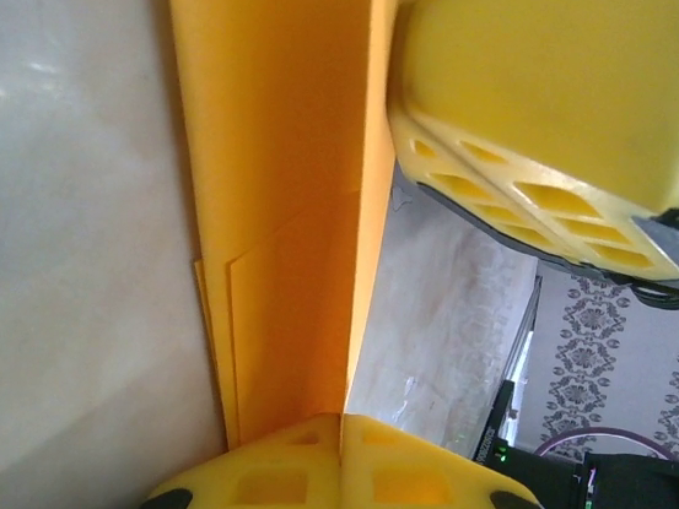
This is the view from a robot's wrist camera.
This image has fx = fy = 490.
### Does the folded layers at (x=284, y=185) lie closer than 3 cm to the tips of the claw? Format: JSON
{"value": false}

